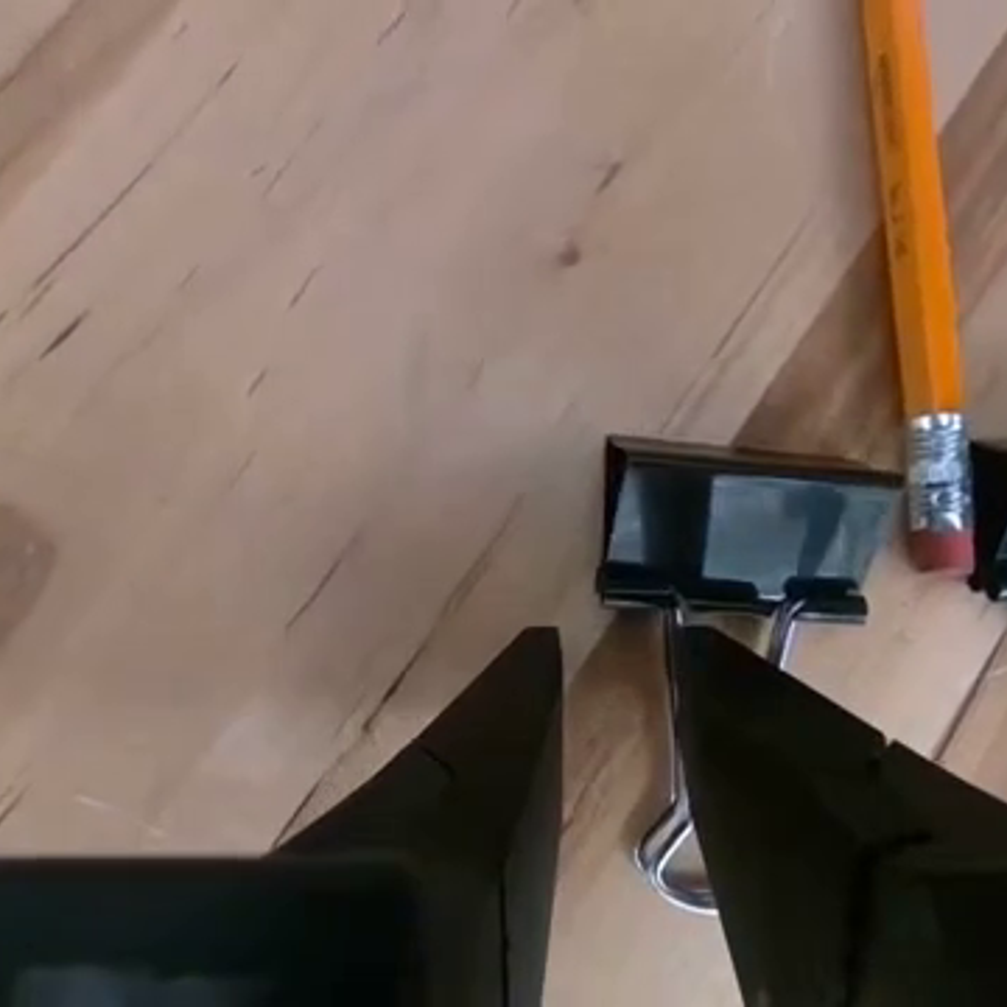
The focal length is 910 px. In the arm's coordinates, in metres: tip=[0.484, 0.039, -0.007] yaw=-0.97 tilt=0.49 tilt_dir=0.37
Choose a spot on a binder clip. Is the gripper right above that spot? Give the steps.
Binder clip: at (745, 527)
Where the gripper would land: (633, 658)
Error right in the picture: about 0.012 m
Error up in the picture: about 0.015 m
Picture right, in the arm's axes = (cos(yaw), sin(yaw)) = (cos(-0.97), sin(-0.97)) = (0.565, -0.825)
Picture up, in the arm's axes = (-sin(yaw), cos(yaw)) = (0.825, 0.565)
Move = error right * picture right + error up * picture up = 0.012 * (0.565, -0.825) + 0.015 * (0.825, 0.565) = (0.019, -0.001) m
New position = tip + move = (0.484, 0.039) + (0.019, -0.001) = (0.503, 0.038) m
Distance to move = sqrt(0.019^2 + (-0.001)^2) = 0.019 m
Lined up (within 0.02 m)? 0.019 < 0.02, so yes
